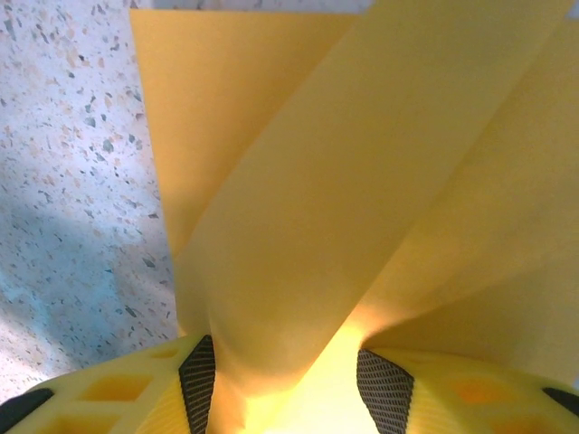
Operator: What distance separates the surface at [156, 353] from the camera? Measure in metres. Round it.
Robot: 0.08 m
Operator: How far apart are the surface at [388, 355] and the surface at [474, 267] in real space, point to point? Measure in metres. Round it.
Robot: 0.03 m
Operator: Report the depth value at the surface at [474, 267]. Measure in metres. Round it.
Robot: 0.06 m
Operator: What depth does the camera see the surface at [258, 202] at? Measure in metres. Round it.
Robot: 0.07 m
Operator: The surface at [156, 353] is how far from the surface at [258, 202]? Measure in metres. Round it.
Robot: 0.04 m
